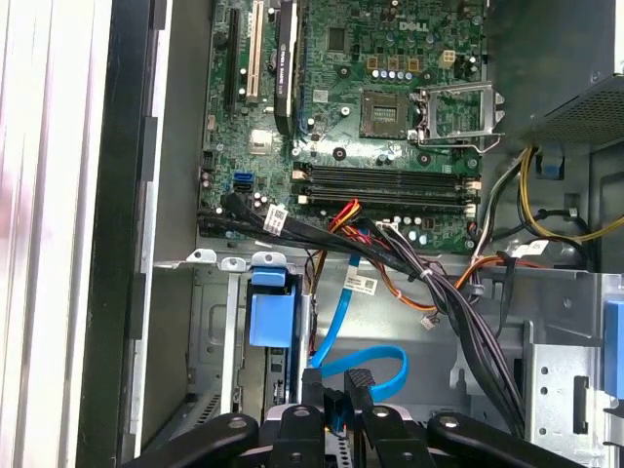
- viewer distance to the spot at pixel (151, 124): 18.7 cm
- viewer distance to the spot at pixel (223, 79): 34.3 cm
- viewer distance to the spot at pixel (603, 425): 19.1 cm
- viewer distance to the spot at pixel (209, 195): 33.7 cm
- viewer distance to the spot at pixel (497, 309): 29.4 cm
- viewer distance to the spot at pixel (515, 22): 30.8 cm
